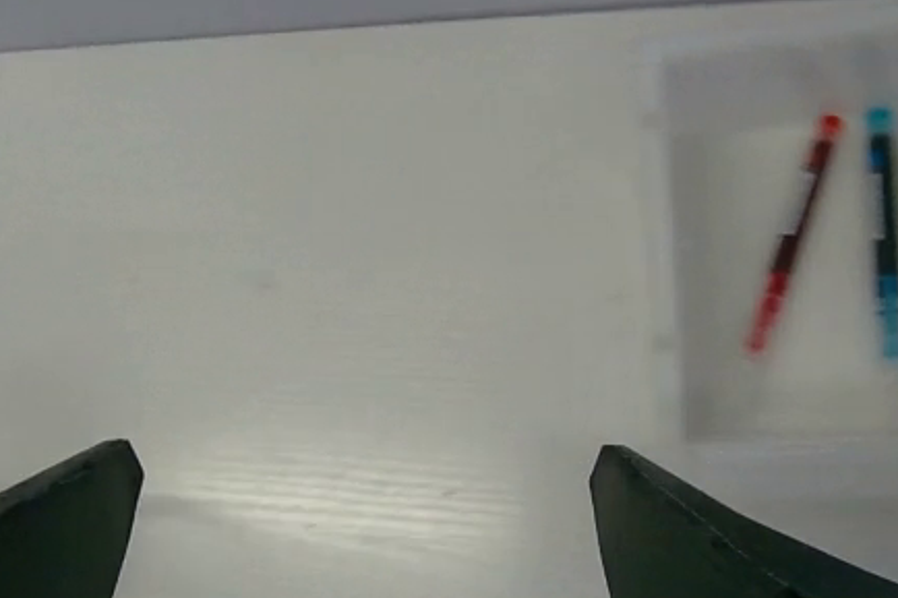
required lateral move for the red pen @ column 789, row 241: right
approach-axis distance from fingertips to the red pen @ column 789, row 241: 19.0 centimetres
